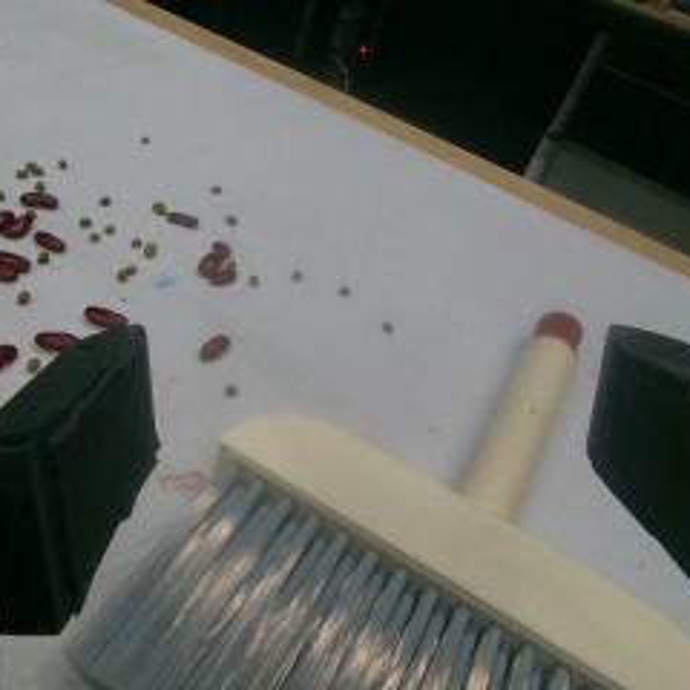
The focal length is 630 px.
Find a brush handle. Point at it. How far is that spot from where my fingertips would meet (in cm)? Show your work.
Where the fingertips would meet: pixel (373, 381), depth ≈ 11.2 cm
Brush handle: pixel (504, 461), depth ≈ 23.7 cm
Ahead = object depth - fingertip depth = 23.7 - 11.2 = 12.5 cm
Right of the fingertips ≈ 6.0 cm
Down from the fingertips ≈ 3.8 cm
Straight-line distance = sqrt(ahead^2 + right^2 + down^2) = sqrt(12.5^2 + 6.0^2 + 3.8^2) = 14.4 cm
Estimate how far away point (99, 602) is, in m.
0.165
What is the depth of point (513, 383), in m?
0.277
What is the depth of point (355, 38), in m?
1.911
